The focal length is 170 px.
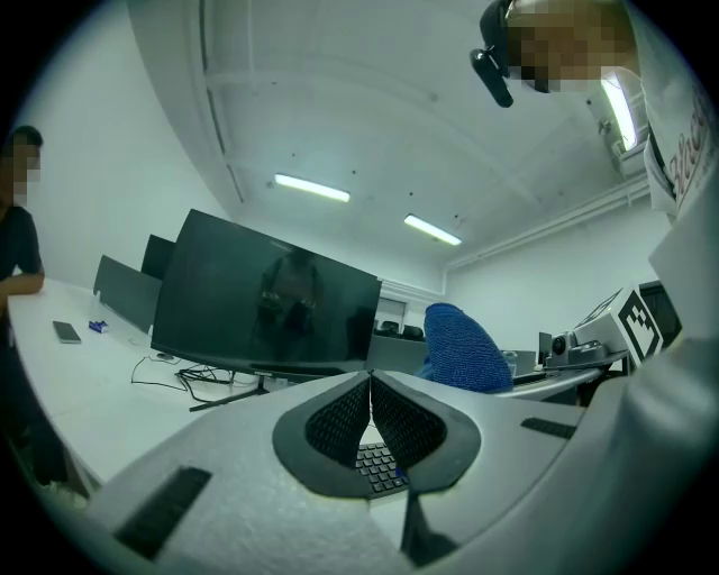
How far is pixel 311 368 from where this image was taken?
43.9cm

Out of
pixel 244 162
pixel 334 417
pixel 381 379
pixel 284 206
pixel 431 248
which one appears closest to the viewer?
pixel 334 417

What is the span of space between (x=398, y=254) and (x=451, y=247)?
133.3 centimetres

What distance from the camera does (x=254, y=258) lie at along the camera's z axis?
38.2 centimetres

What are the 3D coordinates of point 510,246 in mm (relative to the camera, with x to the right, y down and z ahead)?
(2630, -729, 2476)

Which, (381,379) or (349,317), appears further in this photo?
(349,317)

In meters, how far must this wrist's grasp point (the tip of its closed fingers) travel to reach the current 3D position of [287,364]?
0.396

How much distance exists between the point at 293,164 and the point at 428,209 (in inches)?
102.51

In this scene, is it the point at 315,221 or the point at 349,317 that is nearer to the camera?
the point at 349,317

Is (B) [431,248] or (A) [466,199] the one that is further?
(B) [431,248]

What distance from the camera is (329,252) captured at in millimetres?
3605

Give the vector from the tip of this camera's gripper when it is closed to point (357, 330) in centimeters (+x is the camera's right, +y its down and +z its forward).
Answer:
(-3.0, 8.6, 41.7)

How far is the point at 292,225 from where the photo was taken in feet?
11.504

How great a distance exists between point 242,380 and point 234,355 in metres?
0.225

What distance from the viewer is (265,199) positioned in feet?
10.986

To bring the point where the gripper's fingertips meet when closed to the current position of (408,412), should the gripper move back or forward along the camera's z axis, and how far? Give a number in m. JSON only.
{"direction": "back", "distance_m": 0.039}

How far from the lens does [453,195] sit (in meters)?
2.532

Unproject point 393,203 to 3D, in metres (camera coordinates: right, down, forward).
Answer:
(0.551, -1.590, 3.036)

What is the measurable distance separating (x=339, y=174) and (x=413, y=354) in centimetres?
302.6

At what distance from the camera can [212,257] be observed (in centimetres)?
32.6

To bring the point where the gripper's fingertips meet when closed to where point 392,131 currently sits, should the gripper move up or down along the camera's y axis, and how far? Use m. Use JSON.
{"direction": "up", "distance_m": 2.107}

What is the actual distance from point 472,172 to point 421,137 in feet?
3.047

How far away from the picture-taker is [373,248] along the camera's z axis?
3.840 meters

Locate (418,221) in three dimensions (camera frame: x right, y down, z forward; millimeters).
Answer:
(875, -1065, 2611)

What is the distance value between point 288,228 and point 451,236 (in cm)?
332.4

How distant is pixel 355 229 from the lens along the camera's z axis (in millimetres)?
3876

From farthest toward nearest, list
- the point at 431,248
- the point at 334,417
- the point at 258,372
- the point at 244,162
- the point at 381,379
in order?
the point at 431,248 > the point at 244,162 > the point at 258,372 > the point at 381,379 > the point at 334,417
